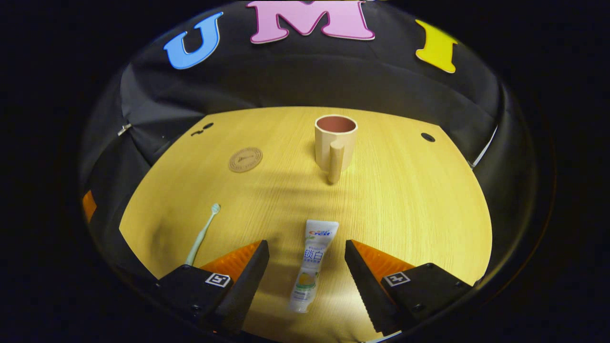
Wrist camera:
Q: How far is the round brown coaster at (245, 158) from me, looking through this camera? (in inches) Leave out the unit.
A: 14.3
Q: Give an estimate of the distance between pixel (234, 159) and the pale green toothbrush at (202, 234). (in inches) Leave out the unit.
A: 8.9
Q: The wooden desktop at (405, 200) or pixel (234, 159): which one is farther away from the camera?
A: pixel (234, 159)
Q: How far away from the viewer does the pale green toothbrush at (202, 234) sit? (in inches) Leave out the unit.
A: 8.8
